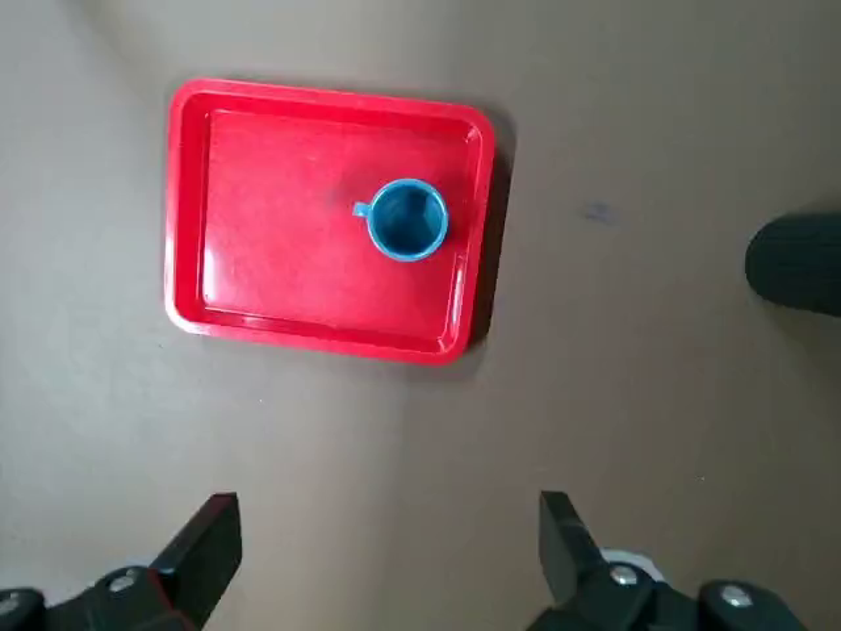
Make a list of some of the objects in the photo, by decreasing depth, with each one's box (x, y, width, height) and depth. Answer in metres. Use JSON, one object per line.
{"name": "red plastic tray", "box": [164, 79, 331, 284], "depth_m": 0.562}
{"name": "blue cup", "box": [353, 179, 95, 83], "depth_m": 0.543}

